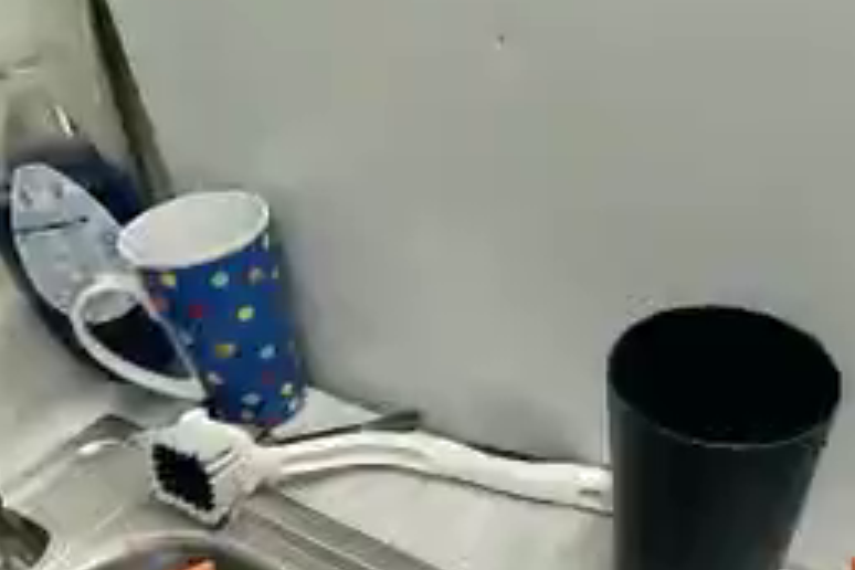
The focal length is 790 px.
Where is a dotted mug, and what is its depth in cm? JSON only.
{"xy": [210, 280], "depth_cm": 45.5}
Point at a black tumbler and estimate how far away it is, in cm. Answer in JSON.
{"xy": [727, 396], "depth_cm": 35.6}
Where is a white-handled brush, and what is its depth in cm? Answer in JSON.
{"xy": [210, 462], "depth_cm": 45.7}
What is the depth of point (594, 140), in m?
0.350
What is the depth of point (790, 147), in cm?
30.6
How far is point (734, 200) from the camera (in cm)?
33.2
